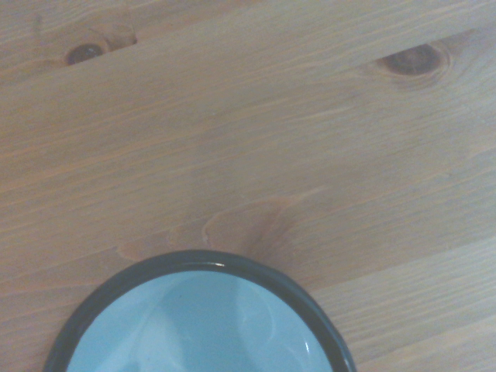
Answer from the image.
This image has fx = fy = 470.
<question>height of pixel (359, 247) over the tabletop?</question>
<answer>Approx. 0 mm</answer>
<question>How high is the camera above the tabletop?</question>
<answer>Approx. 213 mm</answer>
